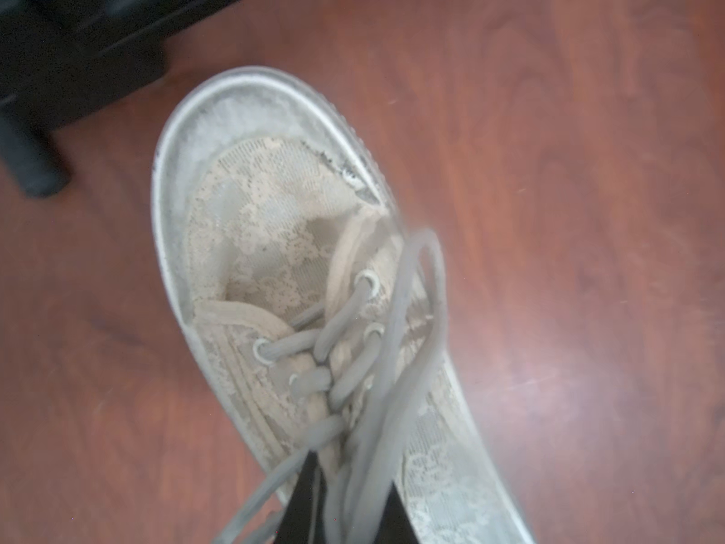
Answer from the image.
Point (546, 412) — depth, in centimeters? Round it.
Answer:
16 cm
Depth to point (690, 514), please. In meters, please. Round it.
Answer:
0.16 m
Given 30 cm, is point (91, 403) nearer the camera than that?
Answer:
yes
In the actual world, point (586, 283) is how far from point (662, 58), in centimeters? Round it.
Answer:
10 cm
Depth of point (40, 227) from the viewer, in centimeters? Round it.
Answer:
15 cm
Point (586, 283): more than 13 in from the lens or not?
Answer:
no
